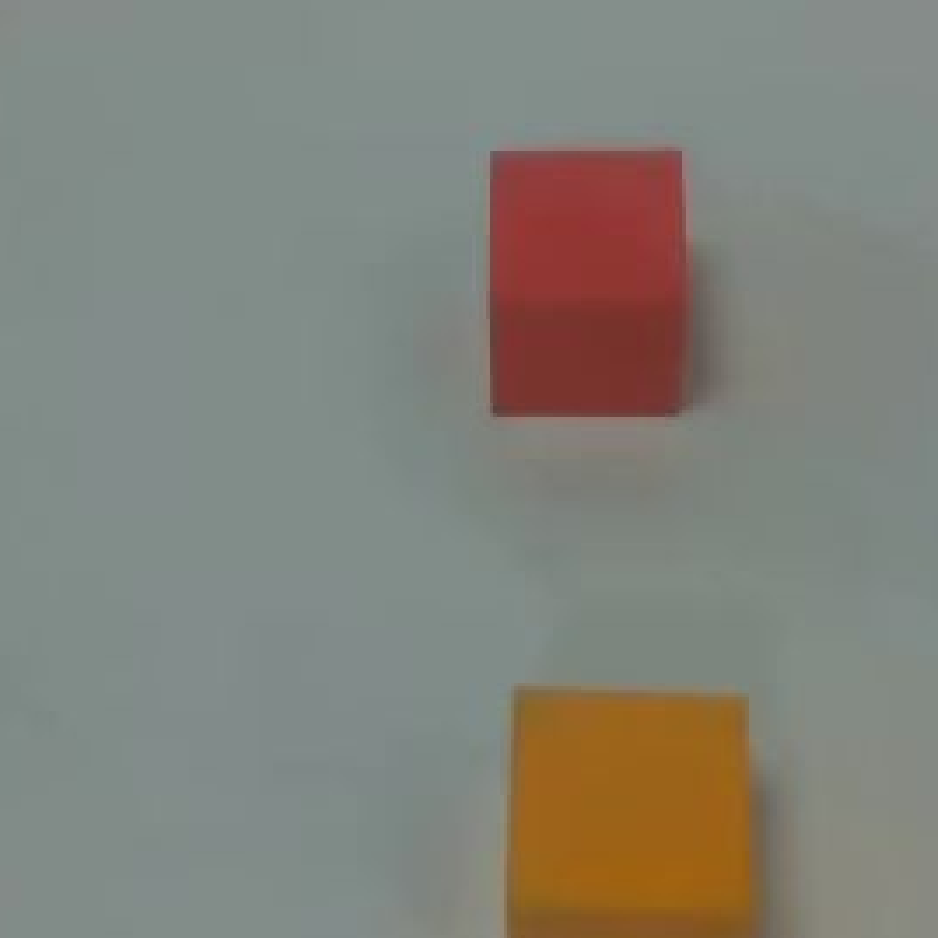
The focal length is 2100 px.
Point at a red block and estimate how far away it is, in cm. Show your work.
Position in the image: (586, 222)
Opposite edges: (589, 152), (589, 414)
Apparent size = 414 - 152 = 262 px
True size ~ 5.4 cm
Distance from the camera = focal length * true size / apparent size = 2100 * 5.4 / 262 = 43.3 cm
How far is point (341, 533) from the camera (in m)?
0.432
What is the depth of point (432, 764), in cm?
39.7
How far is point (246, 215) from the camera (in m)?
0.489
